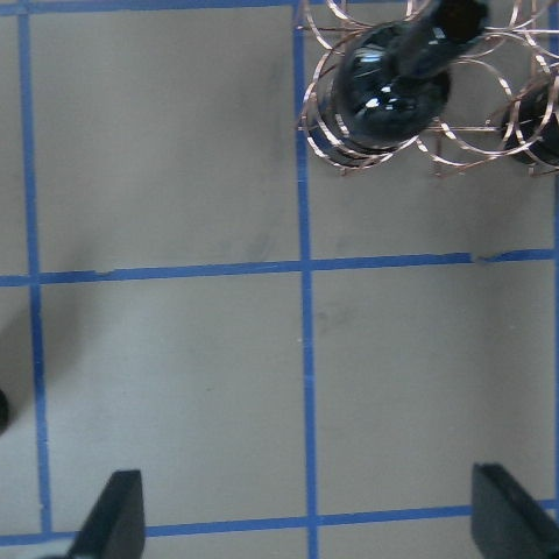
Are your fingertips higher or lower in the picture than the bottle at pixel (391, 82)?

lower

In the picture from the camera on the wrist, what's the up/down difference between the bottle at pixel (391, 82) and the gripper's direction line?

6.2 inches up

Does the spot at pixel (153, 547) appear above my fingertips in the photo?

no

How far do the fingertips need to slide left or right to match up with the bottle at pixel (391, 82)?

2.4 inches right

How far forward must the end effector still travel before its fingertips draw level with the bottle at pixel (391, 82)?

6.2 inches

